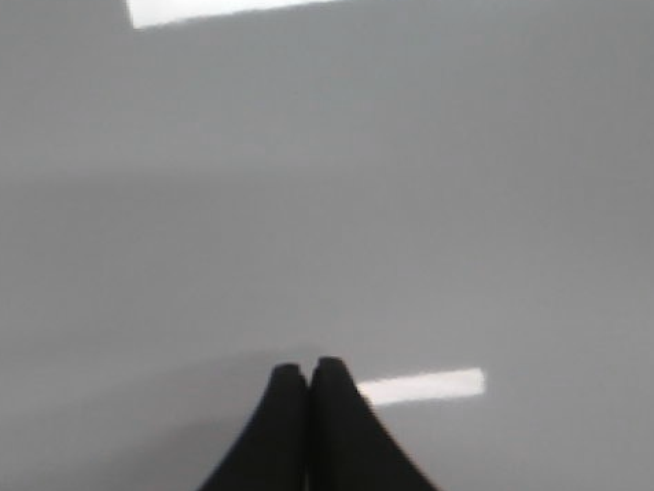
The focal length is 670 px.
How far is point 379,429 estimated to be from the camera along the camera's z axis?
0.294 feet

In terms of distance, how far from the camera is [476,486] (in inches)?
7.61

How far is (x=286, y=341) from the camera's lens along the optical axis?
18.2cm

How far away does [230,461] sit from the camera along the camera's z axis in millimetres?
82

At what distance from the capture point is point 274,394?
0.325ft

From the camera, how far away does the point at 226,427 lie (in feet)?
0.646

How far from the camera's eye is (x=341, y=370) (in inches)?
4.32

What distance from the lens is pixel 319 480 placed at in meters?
0.090

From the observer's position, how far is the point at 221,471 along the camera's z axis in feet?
0.261
